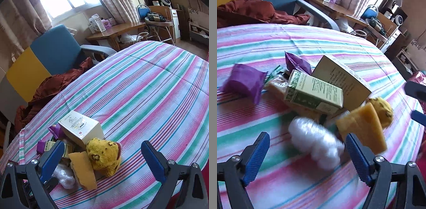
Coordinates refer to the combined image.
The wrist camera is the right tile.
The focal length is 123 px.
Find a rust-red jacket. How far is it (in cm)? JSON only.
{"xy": [228, 14], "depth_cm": 27.0}
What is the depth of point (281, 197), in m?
0.11
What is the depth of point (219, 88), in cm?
15.2
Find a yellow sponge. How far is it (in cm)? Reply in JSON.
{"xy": [364, 126], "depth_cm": 14.4}
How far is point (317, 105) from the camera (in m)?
0.15
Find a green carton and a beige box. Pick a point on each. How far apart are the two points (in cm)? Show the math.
Green carton: pixel (314, 92), depth ~ 14.8 cm
Beige box: pixel (342, 78), depth ~ 18.5 cm
Difference across the image ~ 5.2 cm
Depth difference = 18.5 - 14.8 = 3.7 cm
Straight-line distance = sqrt(difference across the image**2 + depth difference**2) = sqrt(5.2**2 + 3.7**2) = 6.4 cm
